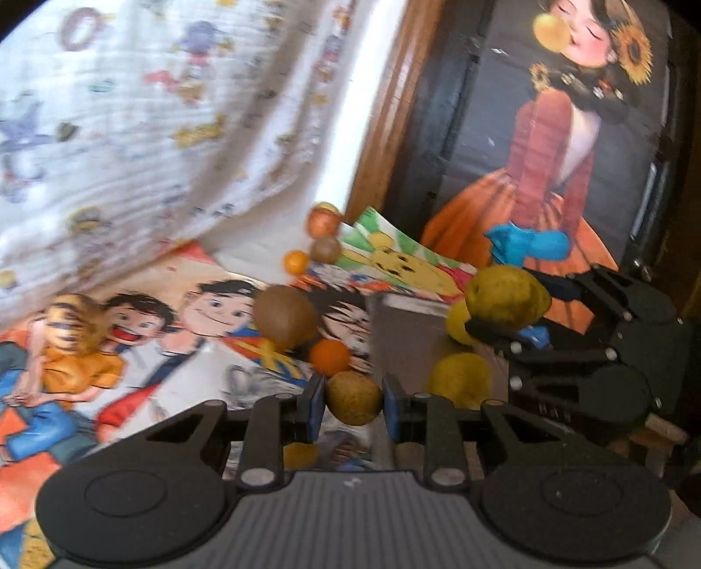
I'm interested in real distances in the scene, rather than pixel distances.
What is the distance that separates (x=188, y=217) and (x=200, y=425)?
297 millimetres

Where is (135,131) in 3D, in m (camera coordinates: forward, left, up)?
(0.186, 0.172, 0.136)

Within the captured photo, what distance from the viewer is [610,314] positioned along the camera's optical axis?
18.8 cm

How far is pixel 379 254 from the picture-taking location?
23.31 inches

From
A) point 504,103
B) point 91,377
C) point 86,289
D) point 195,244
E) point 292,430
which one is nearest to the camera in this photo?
point 292,430

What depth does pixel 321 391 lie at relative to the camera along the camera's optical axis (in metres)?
0.13

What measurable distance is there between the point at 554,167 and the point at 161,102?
34.15 inches

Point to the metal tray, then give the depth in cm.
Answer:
(403,333), 35.8 cm

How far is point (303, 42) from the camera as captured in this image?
342 millimetres

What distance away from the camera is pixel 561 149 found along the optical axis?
65.8 centimetres

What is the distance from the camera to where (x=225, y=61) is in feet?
0.75

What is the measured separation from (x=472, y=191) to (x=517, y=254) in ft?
0.70

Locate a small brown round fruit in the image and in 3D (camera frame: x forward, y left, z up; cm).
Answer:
[353,397], at (13.0, 0.0, -3.8)

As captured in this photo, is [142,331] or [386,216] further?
[386,216]

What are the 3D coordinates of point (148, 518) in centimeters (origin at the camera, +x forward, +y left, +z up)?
(4.0, 3.7, -3.9)

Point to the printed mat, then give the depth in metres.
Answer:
[175,350], 0.233 metres

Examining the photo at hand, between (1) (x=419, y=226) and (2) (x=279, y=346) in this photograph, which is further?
(1) (x=419, y=226)

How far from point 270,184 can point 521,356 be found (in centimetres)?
38.7

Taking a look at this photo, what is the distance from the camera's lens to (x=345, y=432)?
0.701 ft

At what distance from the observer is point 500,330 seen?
217 mm
